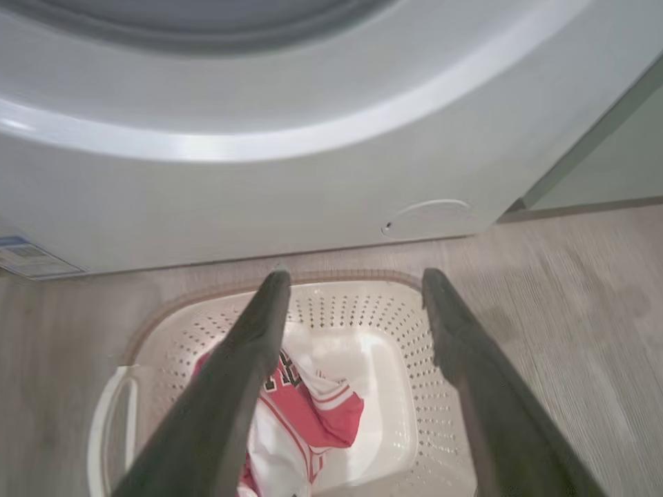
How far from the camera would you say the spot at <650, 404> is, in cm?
43 centimeters
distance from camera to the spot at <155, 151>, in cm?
26 centimeters
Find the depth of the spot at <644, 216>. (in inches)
22 inches
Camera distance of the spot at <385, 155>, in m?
0.29 meters
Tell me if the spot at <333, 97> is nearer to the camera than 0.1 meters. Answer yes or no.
No
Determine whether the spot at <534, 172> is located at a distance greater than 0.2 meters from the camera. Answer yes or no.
Yes
